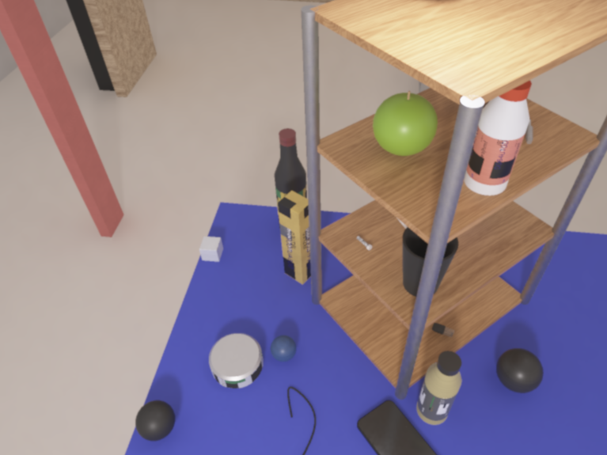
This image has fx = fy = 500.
Give me the range from the camera to the ball at pixel 519,370. (in centimeters) Tell me briefly.
74.0 cm or so.
The block at pixel 211,248 — depth, in centimeters? Tell me briefly.
About 95.9 cm.
Which is farther from the spot the photo was taken from, the point at 438,147 or the bottle at pixel 498,141? Answer in a sentence.
The point at 438,147 is farther.
how far behind the point at 459,69, depth-wise, is the point at 369,358, in centimeters? Tell me briefly.
39.0 cm, approximately.
the depth at the point at 524,253, in centimeters? Answer in a sentence.
That's 73.6 cm.
Is the point at 323,172 at less than 570 cm from the camera? (Y/N)
Y
